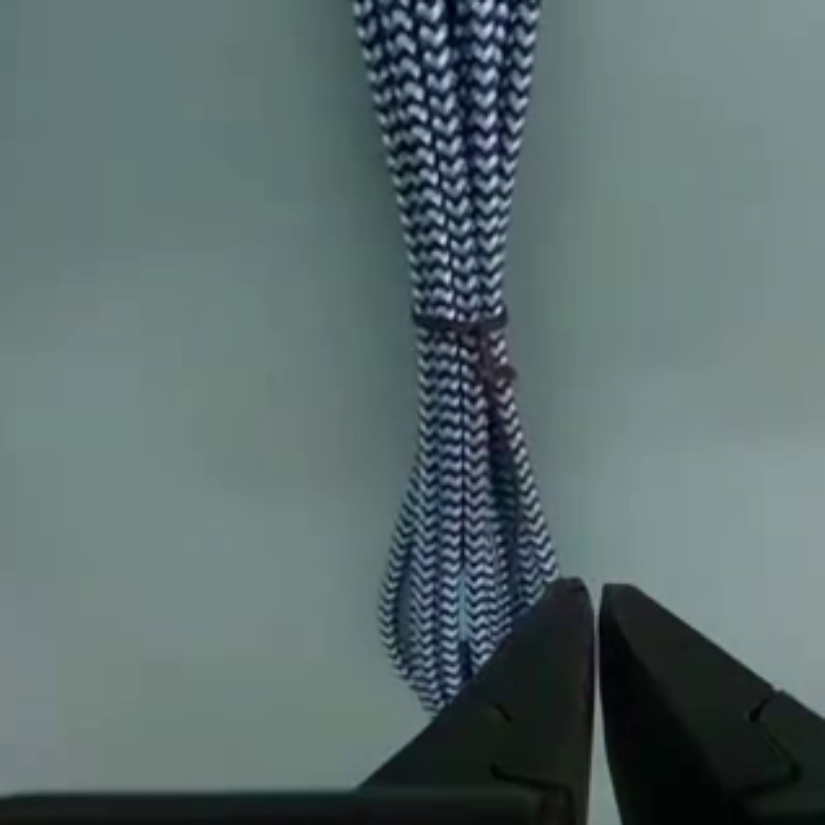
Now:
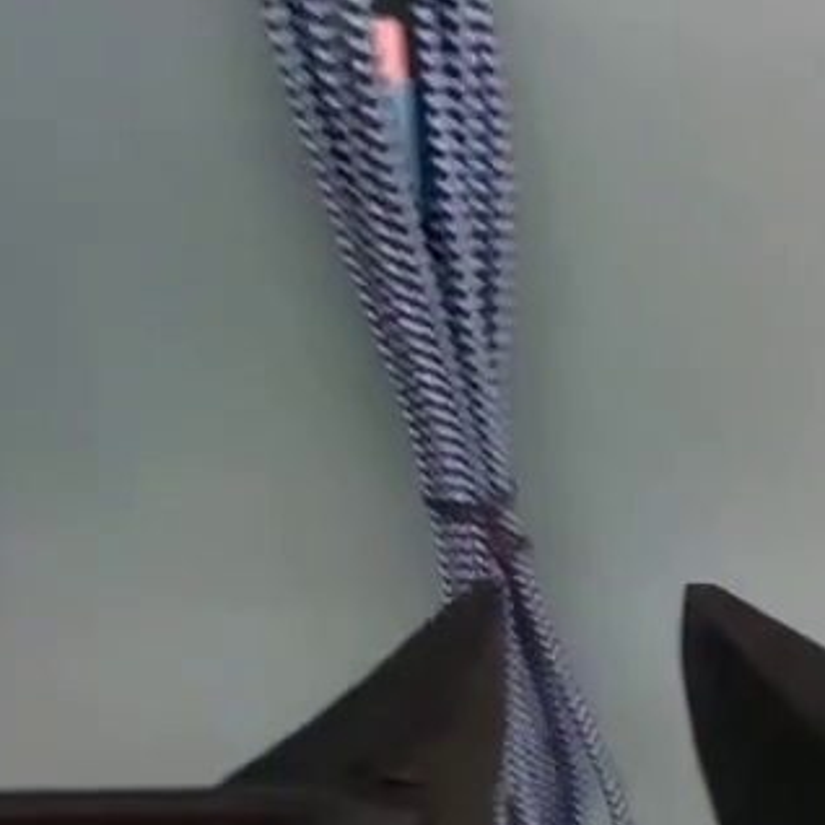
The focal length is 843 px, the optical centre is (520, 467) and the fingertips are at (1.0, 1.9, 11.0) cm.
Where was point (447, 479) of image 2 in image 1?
[440, 294]
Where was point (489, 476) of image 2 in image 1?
[482, 295]
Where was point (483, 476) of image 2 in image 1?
[477, 294]
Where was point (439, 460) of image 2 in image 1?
[436, 268]
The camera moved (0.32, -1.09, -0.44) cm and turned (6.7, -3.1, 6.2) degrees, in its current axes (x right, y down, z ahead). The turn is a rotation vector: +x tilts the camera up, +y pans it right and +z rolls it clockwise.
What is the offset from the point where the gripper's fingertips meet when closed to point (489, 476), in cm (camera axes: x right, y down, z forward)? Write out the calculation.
Same point in image 1: (482, 295)
Lens distortion: small
With the camera's turn undone = (482, 295) rotated by (-6.7, 3.1, -6.2) degrees = (515, 398)
Disparity in y = 398 - 476 = -78 px
Pixels from centre = 398 - 467 = -69 px
Depth = (focal length · move down - pixels from centre · move ahead) / disparity = (843 · (-1.09) - (-69) · (-0.44)) / (-78) = (-918.87 - 30.36) / (-78) = -949.23 / (-78) = 12.2 cm
Right of the camera = (x - centre x) · depth / focal length = (489 - 520) · 12.2 / 843 = -0.4 cm
Down from the camera = (y - centre y) · depth / focal length = (476 - 467) · 12.2 / 843 = 0.1 cm
From the fingertips = (right, down, depth) - fingertips = (-0.4, 0.1, 12.2) - (1.0, 1.9, 11.0) = (-1.4, -1.8, 1.2) cm
Would the fingertips close on that exact spot? no
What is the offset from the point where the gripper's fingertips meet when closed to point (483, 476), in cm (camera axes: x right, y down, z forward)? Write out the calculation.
Same point in image 1: (477, 294)
Lens distortion: small
With the camera's turn undone = (477, 294) rotated by (-6.7, 3.1, -6.2) degrees = (510, 398)
Disparity in y = 398 - 476 = -78 px
Pixels from centre = 398 - 467 = -69 px
Depth = (focal length · move down - pixels from centre · move ahead) / disparity = (843 · (-1.09) - (-69) · (-0.44)) / (-78) = (-918.87 - 30.36) / (-78) = -949.23 / (-78) = 12.2 cm
Right of the camera = (x - centre x) · depth / focal length = (483 - 520) · 12.2 / 843 = -0.5 cm
Down from the camera = (y - centre y) · depth / focal length = (476 - 467) · 12.2 / 843 = 0.1 cm
From the fingertips = (right, down, depth) - fingertips = (-0.5, 0.1, 12.2) - (1.0, 1.9, 11.0) = (-1.5, -1.8, 1.2) cm
Would the fingertips close on that exact spot? no
